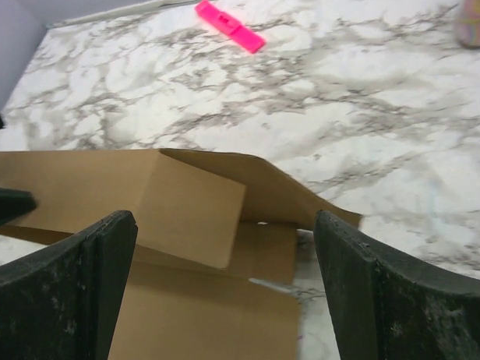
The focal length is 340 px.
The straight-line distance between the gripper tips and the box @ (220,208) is 6.5 centimetres.
